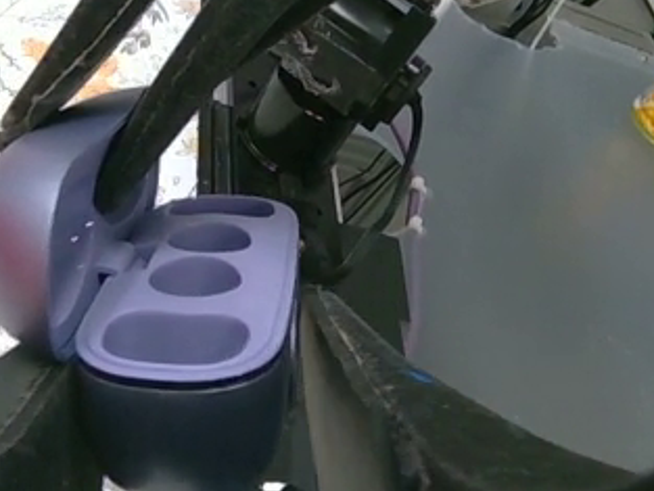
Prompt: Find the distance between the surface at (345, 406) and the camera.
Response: The camera depth at the surface at (345, 406) is 101 mm.

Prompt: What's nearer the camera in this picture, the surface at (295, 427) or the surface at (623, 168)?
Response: Between the surface at (623, 168) and the surface at (295, 427), the nearer to the camera turns out to be the surface at (295, 427).

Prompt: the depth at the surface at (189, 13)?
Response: The surface at (189, 13) appears at a camera distance of 586 mm.

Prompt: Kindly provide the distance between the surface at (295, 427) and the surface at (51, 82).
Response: The distance separating the surface at (295, 427) and the surface at (51, 82) is roughly 342 mm.

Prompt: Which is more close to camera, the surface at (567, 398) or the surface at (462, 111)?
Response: Of the surface at (567, 398) and the surface at (462, 111), the shallower in depth is the surface at (567, 398).

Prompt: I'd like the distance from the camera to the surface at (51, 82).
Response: The camera is separated from the surface at (51, 82) by 110 mm.

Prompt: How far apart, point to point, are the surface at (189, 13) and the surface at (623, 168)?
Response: Between the surface at (189, 13) and the surface at (623, 168), the distance is 396 mm.

